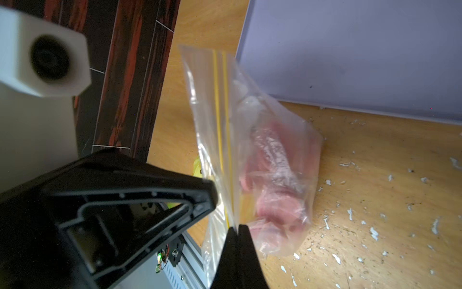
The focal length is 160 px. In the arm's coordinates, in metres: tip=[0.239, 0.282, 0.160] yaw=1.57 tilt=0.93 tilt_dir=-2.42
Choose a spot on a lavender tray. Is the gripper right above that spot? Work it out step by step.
Lavender tray: at (350, 49)
Where the gripper would land: (314, 203)
Gap right in the picture ≈ 0.058 m
Gap up in the picture ≈ 0.175 m
Picture right, in the arm's axes = (cos(yaw), sin(yaw)) = (cos(1.57), sin(1.57)) = (0.001, 1.000)
Picture up, in the arm's axes = (-sin(yaw), cos(yaw)) = (-1.000, 0.001)
Move = gap right * picture right + gap up * picture up = 0.058 * (0.001, 1.000) + 0.175 * (-1.000, 0.001) = (-0.175, 0.058) m
Target = tip + move = (0.239, 0.282) + (-0.175, 0.058) = (0.064, 0.340) m
Length of the move = sqrt((-0.175)^2 + 0.058^2) = 0.184 m
Lined up (within 0.02 m)? 0.184 >= 0.02, so no
